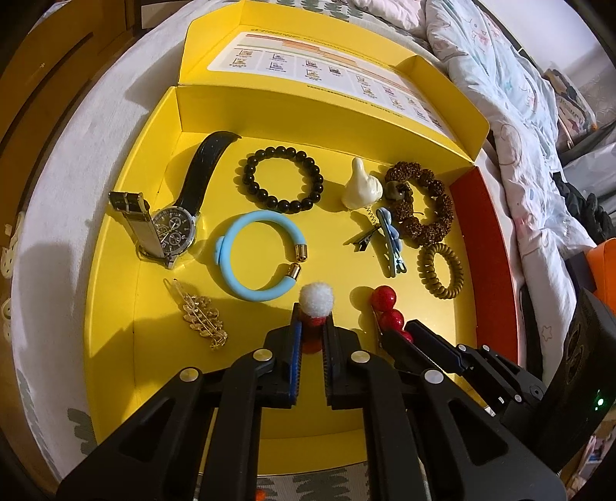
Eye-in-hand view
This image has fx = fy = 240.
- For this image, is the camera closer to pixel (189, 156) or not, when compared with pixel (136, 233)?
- no
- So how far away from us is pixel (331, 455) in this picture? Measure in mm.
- Depth: 102 millimeters.
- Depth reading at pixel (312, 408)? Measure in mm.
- That's 141 millimeters.
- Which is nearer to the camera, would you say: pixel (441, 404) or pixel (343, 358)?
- pixel (441, 404)
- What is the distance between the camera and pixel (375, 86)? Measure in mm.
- That's 221 millimeters.
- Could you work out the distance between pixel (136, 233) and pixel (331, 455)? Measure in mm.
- 176 millimeters or so.
